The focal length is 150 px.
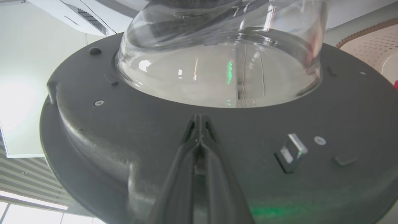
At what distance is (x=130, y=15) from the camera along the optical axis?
0.379m

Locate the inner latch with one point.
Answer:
(290, 151)

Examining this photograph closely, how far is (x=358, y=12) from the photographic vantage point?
37.1 cm

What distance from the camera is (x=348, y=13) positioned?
0.379 m

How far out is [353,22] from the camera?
0.430 metres

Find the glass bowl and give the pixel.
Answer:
(217, 68)
